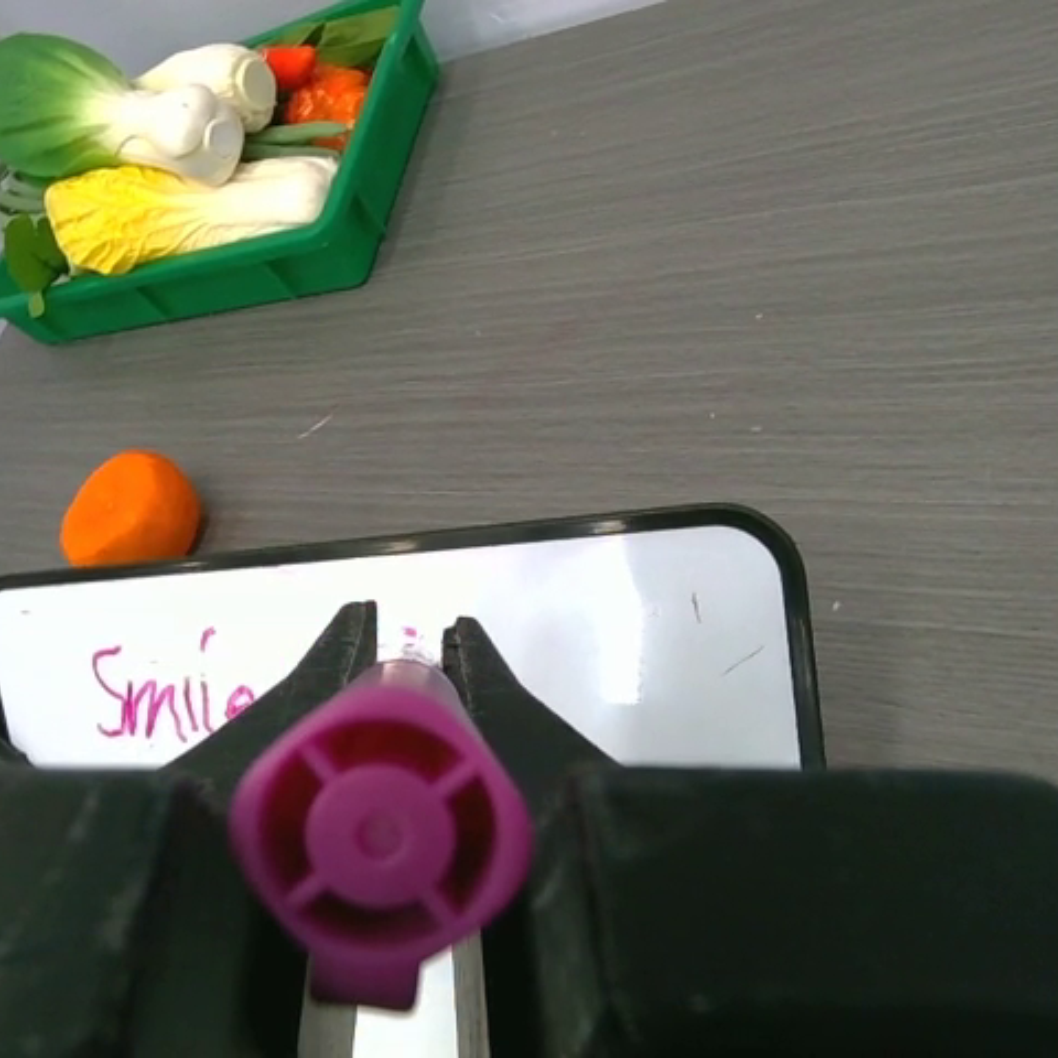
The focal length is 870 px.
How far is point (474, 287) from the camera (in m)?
0.510
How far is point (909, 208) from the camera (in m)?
0.398
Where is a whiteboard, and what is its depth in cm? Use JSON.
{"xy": [653, 627], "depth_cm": 22.5}
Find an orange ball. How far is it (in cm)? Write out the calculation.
Pixel: (135, 512)
Edge pixels: (66, 512), (198, 501)
Size in the image = √((198 - 66)² + (512 - 501)²) = 132 px
Actual size ≈ 8.0 cm
Depth = focal length × actual size / size in the image = 870 × 8.0 / 132 = 52.7 cm
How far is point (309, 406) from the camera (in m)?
0.530
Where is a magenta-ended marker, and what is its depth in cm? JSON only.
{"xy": [380, 821], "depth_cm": 5.0}
